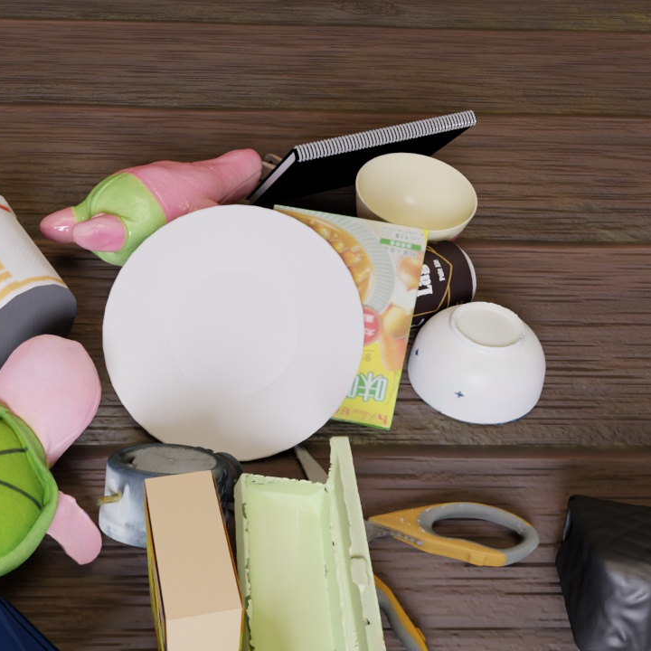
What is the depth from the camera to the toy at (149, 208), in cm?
81.3
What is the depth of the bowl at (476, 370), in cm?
69.8
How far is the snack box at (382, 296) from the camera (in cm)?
68.5
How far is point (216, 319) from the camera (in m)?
0.660
